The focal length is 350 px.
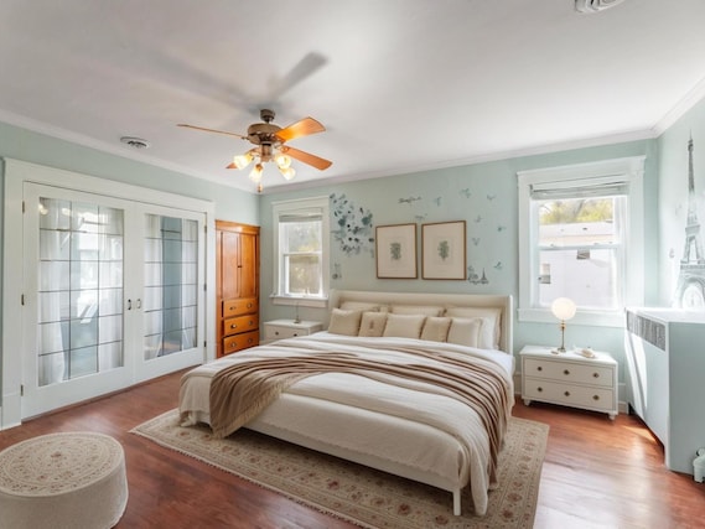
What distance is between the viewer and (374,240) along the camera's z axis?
467 cm

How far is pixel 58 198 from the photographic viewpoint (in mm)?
3233

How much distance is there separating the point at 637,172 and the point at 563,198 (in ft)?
2.08

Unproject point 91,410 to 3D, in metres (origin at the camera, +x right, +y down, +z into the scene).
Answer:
(-2.50, 1.40, 3.27)

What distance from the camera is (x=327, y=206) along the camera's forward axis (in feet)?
16.4

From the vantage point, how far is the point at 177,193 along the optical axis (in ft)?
14.1

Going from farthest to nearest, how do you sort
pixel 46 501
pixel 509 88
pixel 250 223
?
pixel 250 223 > pixel 509 88 > pixel 46 501

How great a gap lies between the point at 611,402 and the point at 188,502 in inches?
136

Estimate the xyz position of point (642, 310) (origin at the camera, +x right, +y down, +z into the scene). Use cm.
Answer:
(243, 38, 293)

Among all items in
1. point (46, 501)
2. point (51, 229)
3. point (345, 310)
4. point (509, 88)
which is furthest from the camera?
point (345, 310)

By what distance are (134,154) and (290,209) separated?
2.15 meters

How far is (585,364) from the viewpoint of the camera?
3191 mm

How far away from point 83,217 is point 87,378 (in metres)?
1.62

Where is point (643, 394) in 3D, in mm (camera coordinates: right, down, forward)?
(2436, 1089, 2923)

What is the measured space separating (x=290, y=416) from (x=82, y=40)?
2597 mm

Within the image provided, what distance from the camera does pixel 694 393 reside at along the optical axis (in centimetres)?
230

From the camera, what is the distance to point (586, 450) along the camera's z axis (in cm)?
262

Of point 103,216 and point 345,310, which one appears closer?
point 103,216

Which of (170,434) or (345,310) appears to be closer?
(170,434)

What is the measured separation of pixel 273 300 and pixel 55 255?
9.10ft

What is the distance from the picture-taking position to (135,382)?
12.8 feet

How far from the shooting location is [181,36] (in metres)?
1.88

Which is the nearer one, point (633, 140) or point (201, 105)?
point (201, 105)
